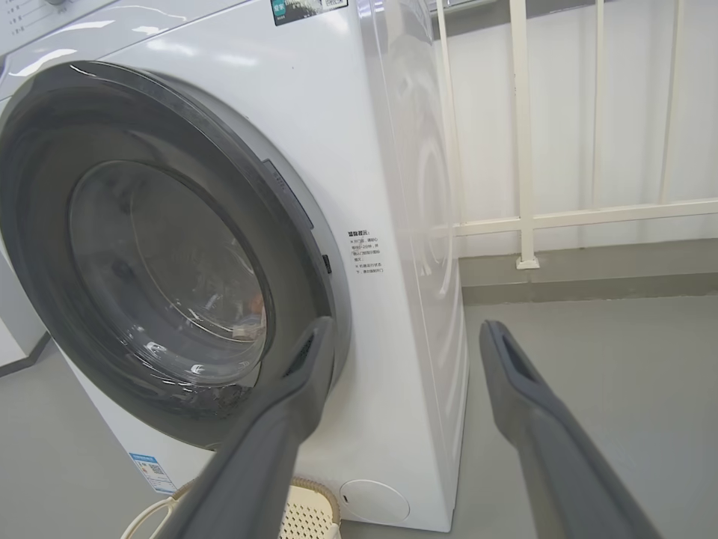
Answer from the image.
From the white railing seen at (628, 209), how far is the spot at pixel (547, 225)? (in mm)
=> 220 millimetres
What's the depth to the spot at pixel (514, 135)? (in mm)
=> 950 millimetres
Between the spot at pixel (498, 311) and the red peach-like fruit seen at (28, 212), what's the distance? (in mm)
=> I can't answer that: there isn't a red peach-like fruit in the photo.
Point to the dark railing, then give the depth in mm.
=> I don't see any dark railing in this image.
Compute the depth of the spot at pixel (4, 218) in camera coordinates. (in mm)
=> 453 millimetres
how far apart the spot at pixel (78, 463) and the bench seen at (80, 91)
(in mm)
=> I'd need a view that shows the bench, and this one doesn't.
